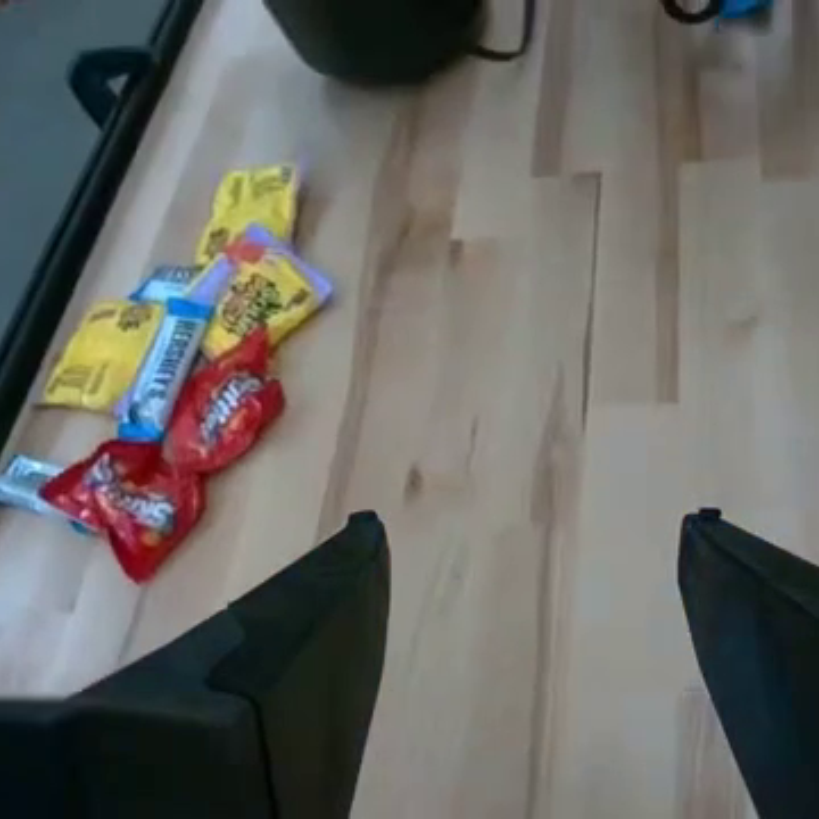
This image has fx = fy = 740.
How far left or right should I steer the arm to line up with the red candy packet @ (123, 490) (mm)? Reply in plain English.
195mm left or so.
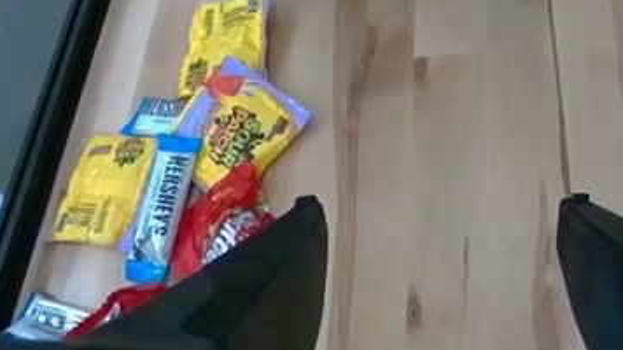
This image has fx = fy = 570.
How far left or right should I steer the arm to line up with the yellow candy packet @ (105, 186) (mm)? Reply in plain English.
206mm left or so.
